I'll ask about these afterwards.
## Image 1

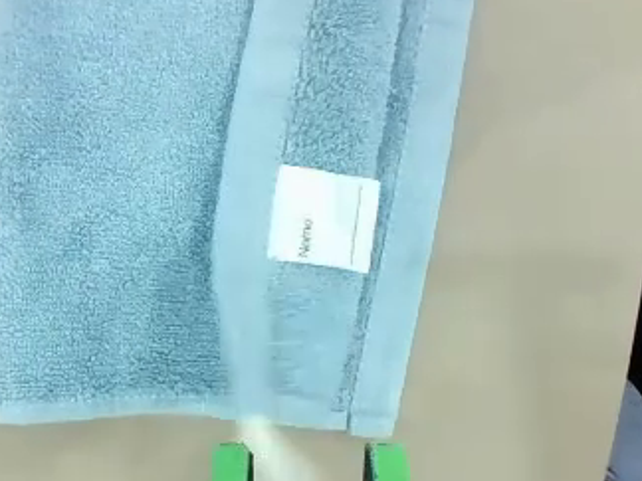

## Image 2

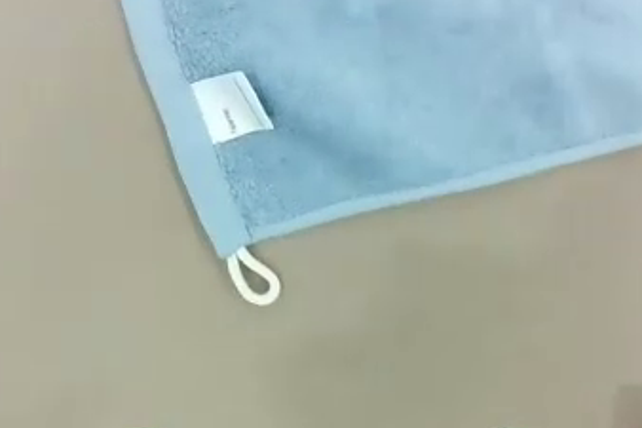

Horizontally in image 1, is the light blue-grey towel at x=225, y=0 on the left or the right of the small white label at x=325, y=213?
Left
